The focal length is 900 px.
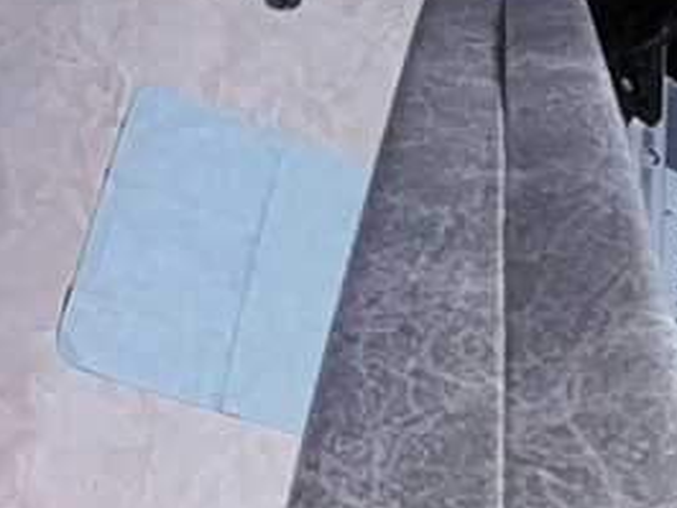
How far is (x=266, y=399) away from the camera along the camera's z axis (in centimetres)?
37.7

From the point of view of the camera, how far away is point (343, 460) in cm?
6.9

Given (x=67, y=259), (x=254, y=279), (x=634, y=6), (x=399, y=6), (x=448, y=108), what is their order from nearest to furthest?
(x=448, y=108) → (x=67, y=259) → (x=254, y=279) → (x=399, y=6) → (x=634, y=6)

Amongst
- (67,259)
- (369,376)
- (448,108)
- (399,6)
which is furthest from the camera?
(399,6)

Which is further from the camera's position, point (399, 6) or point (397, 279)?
point (399, 6)

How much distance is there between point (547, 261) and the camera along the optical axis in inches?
3.44

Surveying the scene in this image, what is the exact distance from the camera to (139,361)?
1.186 ft

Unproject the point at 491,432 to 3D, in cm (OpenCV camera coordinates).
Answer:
(1.2, 1.4, 7.0)

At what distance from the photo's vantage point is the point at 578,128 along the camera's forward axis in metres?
0.109

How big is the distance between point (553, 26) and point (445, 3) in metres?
0.022

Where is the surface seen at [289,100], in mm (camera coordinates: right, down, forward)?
(-24, -75, 441)

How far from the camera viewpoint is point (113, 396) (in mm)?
352

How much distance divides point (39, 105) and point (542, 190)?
0.333 meters

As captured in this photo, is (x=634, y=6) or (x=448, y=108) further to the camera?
(x=634, y=6)

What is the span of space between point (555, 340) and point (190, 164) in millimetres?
342

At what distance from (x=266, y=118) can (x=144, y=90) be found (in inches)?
2.41

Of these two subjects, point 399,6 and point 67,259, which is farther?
point 399,6

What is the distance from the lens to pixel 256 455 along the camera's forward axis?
36.6cm

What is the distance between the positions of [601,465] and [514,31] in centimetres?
8.7

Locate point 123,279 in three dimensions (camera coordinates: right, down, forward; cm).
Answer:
(-9.0, 1.2, 37.2)

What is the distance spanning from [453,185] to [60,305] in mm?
287

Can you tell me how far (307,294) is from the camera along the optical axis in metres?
0.403

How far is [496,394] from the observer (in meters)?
0.074
